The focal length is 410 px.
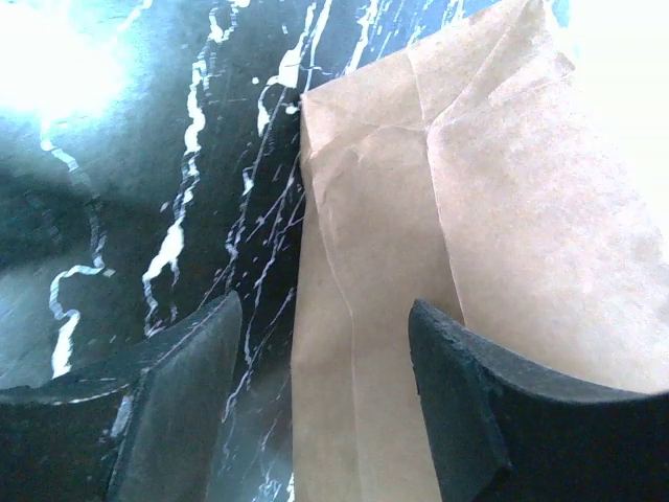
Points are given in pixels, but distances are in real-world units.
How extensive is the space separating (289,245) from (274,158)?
0.058m

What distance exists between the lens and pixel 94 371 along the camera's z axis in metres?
0.079

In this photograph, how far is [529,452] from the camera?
0.061 metres

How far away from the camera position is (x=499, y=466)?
2.79 inches

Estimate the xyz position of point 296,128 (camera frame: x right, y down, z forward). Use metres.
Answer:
(-0.017, -0.069, 0.226)

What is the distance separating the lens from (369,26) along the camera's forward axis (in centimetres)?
24.1

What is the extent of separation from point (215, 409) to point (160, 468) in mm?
40

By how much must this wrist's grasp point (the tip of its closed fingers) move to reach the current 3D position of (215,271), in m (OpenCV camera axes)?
(-0.058, -0.009, 0.070)

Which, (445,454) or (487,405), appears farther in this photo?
(445,454)

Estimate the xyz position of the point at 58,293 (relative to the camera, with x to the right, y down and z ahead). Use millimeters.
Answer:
(-107, 16, 161)

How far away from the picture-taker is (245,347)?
10.19 inches

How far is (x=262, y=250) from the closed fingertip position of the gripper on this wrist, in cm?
10.1

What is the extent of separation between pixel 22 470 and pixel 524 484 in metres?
0.073

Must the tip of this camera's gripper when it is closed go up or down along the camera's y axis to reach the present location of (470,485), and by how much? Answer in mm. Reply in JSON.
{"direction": "down", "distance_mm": 30}

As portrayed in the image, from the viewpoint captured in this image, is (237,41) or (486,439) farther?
(237,41)

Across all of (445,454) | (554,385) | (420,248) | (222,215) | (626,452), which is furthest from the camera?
(222,215)

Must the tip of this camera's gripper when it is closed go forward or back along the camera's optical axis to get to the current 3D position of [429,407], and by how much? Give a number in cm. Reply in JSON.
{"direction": "back", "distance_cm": 2.9}

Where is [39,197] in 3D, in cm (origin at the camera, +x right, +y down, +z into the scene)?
(-10.3, -2.0, 14.5)

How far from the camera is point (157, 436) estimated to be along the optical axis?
0.266 feet

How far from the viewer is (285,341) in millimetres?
290

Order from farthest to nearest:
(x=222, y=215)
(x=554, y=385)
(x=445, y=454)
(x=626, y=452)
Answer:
(x=222, y=215), (x=445, y=454), (x=554, y=385), (x=626, y=452)

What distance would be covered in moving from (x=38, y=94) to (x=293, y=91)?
0.117 metres

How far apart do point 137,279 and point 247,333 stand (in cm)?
8.8

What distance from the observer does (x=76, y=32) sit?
136 millimetres

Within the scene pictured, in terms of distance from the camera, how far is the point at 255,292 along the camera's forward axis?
0.249m

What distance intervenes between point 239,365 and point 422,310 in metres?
0.166
